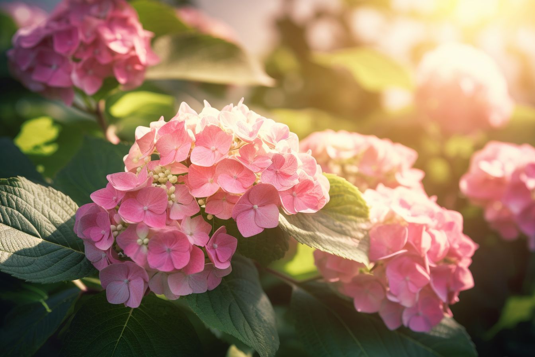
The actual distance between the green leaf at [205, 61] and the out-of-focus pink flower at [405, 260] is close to 27.4 centimeters.
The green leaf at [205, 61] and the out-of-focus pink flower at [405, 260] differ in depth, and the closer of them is the out-of-focus pink flower.
